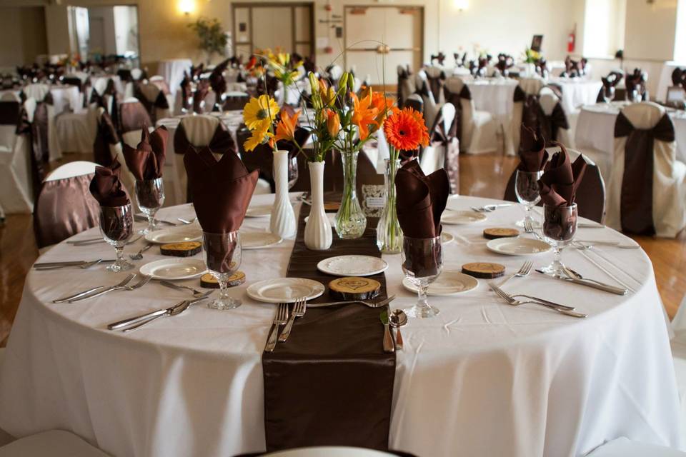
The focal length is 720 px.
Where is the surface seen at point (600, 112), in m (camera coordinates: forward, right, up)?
(5.98, 2.14, 0.96)

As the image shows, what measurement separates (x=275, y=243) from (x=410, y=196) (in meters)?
0.78

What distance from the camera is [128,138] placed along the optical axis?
5.79 meters

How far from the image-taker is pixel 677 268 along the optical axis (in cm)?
466

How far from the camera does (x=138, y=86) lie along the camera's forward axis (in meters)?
8.18

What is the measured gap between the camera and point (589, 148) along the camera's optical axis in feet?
20.3

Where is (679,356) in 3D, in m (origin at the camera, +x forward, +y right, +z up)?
(2.29, 1.07, -0.41)

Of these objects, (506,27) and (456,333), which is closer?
(456,333)

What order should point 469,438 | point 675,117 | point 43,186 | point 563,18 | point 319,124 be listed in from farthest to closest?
point 563,18 > point 675,117 > point 43,186 > point 319,124 > point 469,438

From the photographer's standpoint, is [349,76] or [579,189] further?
[579,189]

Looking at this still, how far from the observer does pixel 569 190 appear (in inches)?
72.2

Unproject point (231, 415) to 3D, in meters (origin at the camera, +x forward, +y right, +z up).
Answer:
(1.43, -0.22, -0.37)

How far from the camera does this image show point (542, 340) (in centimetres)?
146

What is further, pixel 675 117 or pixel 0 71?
pixel 0 71

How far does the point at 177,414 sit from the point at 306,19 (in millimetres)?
18045

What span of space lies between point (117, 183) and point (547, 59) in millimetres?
18019

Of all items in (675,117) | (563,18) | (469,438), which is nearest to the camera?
(469,438)

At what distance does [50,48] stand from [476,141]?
45.1 ft

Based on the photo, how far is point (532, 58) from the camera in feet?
37.2

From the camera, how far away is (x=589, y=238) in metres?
2.20

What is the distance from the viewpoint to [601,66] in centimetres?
1622

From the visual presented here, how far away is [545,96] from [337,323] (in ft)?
18.9

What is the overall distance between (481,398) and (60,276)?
3.77ft
